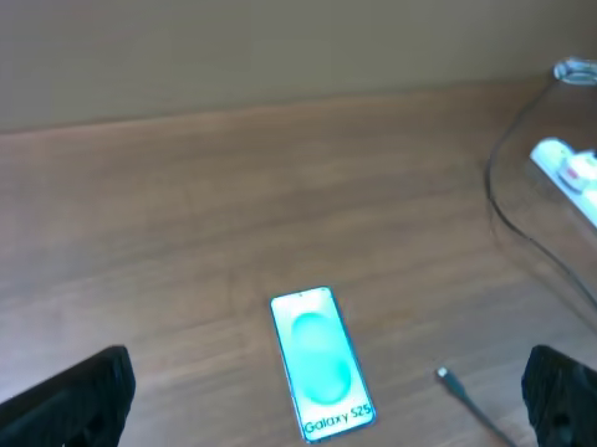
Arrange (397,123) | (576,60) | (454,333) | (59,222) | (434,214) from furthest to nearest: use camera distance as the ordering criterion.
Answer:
(576,60), (397,123), (434,214), (59,222), (454,333)

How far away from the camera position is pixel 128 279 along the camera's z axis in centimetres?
44.2

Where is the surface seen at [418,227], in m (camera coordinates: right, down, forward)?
(0.157, 0.006, 0.515)

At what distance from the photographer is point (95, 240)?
1.533 ft

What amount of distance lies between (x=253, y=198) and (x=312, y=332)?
0.633 feet

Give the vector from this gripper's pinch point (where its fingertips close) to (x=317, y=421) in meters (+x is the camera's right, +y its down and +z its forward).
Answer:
(0.011, 0.149, 0.275)

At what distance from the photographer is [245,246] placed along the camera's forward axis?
1.569 ft

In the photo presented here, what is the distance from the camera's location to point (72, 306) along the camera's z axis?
1.379ft

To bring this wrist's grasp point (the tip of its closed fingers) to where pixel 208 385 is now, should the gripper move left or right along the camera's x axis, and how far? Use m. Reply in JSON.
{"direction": "left", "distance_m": 0.091}

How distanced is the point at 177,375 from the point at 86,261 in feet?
0.546

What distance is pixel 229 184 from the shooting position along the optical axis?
532 millimetres

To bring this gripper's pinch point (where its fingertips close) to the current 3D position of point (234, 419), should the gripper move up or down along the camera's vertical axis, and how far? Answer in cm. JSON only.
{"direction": "down", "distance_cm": 14.3}

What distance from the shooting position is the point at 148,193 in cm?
51.3

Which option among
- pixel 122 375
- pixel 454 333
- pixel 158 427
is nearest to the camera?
pixel 122 375

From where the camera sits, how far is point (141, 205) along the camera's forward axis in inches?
19.74

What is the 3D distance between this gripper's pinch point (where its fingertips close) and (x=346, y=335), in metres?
0.340

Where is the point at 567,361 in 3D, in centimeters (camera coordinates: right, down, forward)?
(5.5, 2.8, 7.7)

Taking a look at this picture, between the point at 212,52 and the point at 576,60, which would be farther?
the point at 576,60

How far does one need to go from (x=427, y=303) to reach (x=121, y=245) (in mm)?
351

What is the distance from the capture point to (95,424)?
0.278 ft

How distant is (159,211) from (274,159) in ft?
0.548

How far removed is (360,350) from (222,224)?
219 millimetres

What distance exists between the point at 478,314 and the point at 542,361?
40.0cm

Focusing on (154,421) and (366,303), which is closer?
(154,421)

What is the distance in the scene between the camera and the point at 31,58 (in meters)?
0.489

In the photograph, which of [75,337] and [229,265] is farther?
[229,265]

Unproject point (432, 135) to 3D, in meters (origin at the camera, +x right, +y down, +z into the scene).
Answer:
(0.213, -0.140, 0.628)
